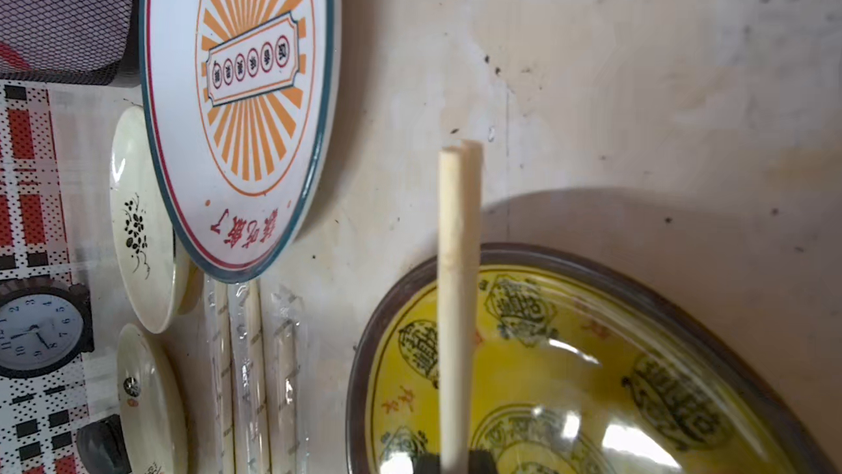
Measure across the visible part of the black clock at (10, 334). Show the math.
Physical size ~ 10.5 cm
Opposite edges: (6, 282), (14, 377)
Size in pixels = sqrt((14 - 6)**2 + (377 - 282)**2) = 95 px
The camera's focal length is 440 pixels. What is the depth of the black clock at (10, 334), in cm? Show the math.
Distance from the camera = focal length * physical size / size in pixels = 440 * 10.5 / 95 = 48.6 cm
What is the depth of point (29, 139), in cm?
64.9
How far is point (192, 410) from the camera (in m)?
0.34
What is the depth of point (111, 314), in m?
0.49
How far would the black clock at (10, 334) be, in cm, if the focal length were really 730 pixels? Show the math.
Distance from the camera = focal length * physical size / size in pixels = 730 * 10.5 / 95 = 80.7 cm
